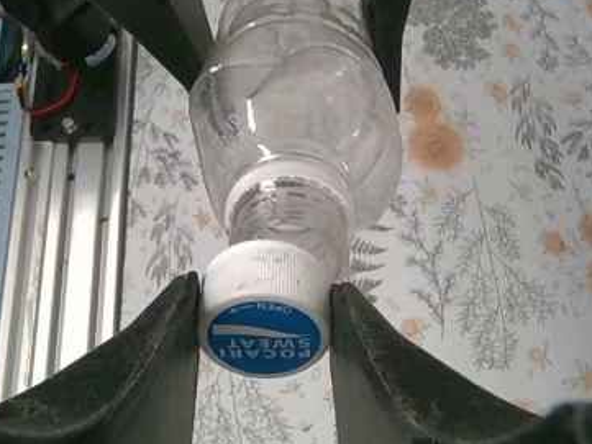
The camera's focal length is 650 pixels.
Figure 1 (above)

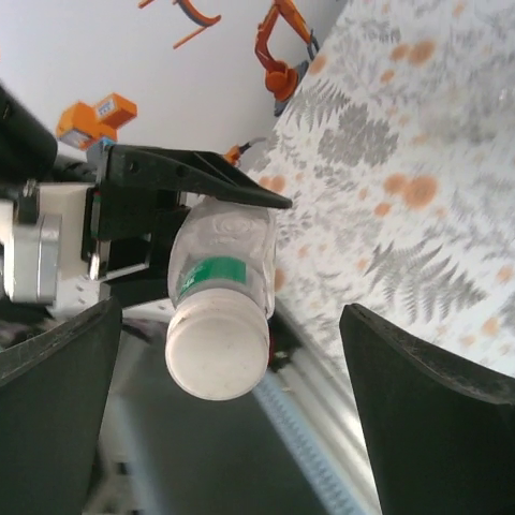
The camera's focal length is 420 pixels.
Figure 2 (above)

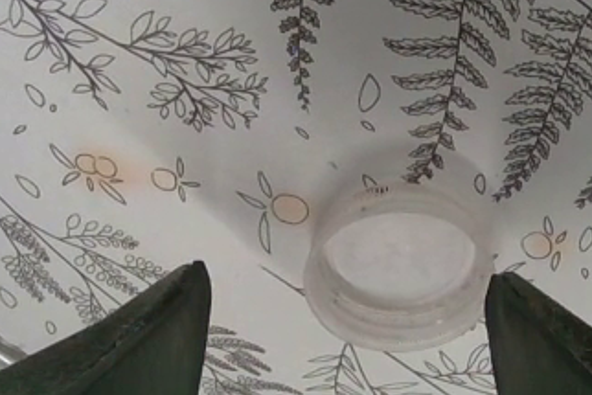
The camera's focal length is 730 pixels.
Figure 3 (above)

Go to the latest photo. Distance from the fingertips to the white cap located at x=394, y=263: 2cm.
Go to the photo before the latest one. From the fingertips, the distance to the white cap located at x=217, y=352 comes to 2cm.
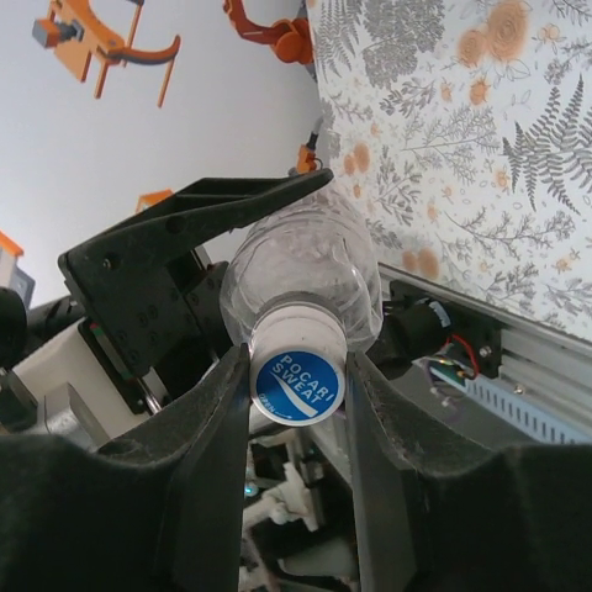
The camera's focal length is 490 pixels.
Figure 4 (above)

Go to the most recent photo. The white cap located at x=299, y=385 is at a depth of 14cm.
